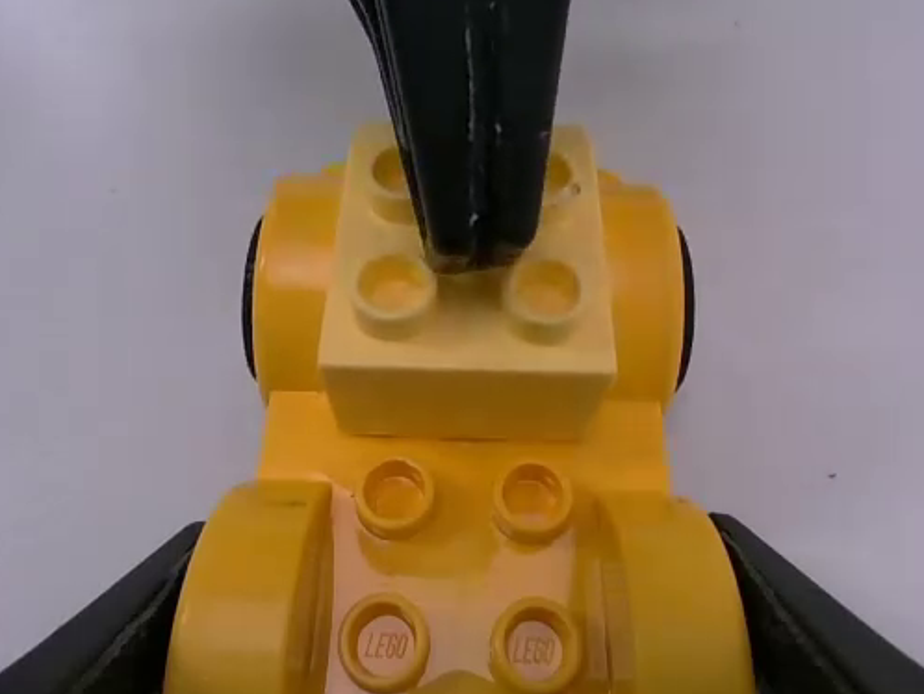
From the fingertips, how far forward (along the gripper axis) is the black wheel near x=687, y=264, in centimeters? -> Around 2.9 cm
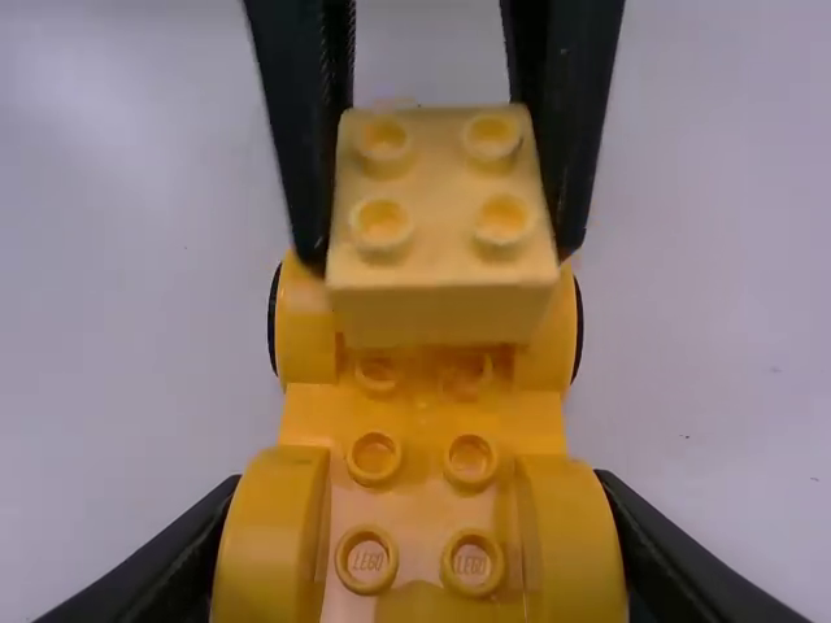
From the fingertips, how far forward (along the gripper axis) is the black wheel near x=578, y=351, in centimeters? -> Around 2.4 cm
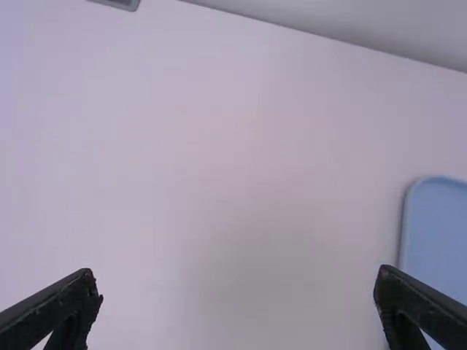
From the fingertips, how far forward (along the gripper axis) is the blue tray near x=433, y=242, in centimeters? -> Around 14.6 cm
